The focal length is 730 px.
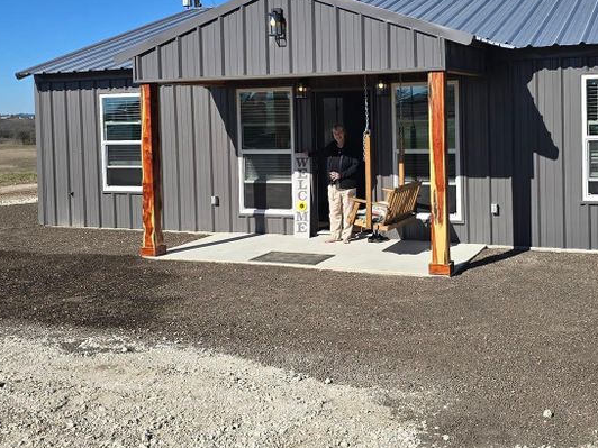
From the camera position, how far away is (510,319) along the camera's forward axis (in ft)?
20.2

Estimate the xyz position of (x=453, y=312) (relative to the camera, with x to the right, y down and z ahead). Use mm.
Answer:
(1356, 773, 6429)

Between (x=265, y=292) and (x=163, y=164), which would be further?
(x=163, y=164)

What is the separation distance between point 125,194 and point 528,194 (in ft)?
20.9

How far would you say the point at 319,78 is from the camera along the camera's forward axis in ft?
34.0

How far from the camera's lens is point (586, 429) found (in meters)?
3.99

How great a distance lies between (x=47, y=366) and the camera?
5.40 m

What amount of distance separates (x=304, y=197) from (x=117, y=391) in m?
5.85

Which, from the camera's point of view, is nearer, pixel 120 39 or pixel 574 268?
pixel 574 268

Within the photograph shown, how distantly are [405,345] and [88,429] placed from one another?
236cm

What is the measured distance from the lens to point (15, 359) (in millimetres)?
5573

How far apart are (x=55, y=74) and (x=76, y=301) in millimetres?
6017

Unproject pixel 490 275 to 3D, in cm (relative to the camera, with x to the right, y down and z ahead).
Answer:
(206, 55, 780)

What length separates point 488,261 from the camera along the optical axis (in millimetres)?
8538

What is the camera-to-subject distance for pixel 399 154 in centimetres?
998

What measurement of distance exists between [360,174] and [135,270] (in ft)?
11.0

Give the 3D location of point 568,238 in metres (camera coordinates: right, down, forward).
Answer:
(3.39, 0.19, 9.03)

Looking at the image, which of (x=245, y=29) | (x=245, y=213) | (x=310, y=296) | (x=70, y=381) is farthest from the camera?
(x=245, y=213)

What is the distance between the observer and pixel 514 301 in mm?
6728

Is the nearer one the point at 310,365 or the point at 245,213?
the point at 310,365

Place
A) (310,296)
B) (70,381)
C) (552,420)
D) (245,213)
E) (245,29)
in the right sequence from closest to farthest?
(552,420) < (70,381) < (310,296) < (245,29) < (245,213)

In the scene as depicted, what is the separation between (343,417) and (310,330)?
178 centimetres

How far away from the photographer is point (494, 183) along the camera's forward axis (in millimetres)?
9376
